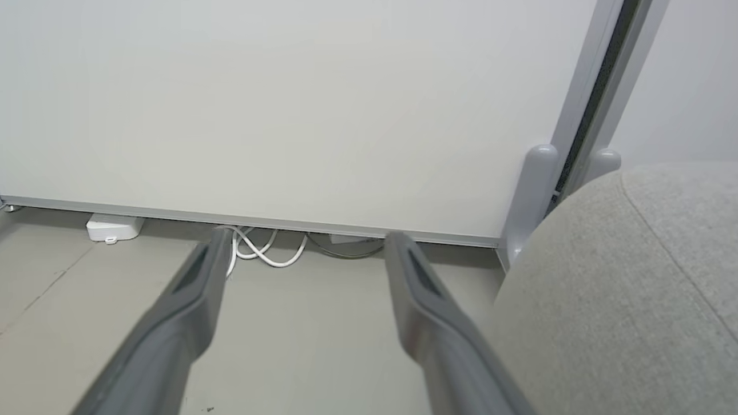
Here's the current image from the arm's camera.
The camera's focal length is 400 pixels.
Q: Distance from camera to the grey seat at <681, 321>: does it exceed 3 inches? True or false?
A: True
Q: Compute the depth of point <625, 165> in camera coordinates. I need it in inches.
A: 23.0
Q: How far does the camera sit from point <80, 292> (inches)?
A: 22.7
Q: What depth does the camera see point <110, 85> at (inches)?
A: 21.2
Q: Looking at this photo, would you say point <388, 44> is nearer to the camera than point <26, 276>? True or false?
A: True
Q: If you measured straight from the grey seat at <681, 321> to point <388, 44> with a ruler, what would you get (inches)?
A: 16.5
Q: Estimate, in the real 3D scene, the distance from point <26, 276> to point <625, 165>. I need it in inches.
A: 37.6
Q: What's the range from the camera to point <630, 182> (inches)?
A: 11.6
